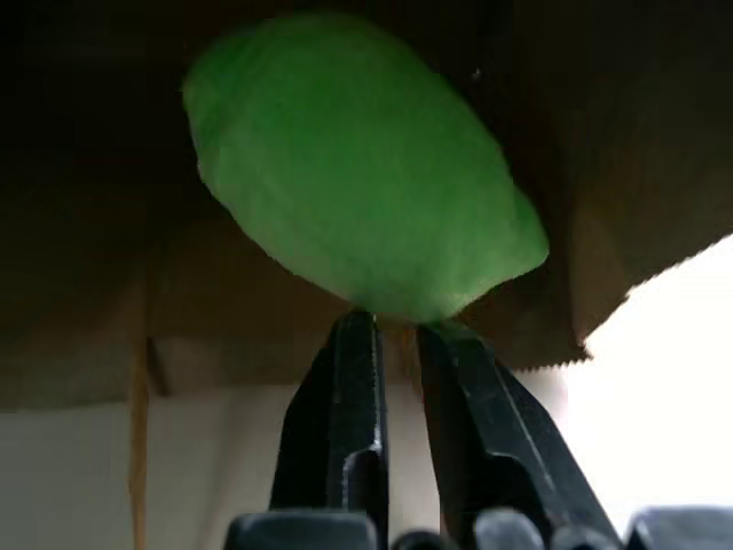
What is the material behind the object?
Brown paper or cardboard
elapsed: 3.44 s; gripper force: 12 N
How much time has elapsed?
3.44 s
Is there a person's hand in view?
No, none is visible.
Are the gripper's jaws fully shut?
No, there is a small gap between the jaw tips.
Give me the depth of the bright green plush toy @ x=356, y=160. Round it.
Around 9 cm.
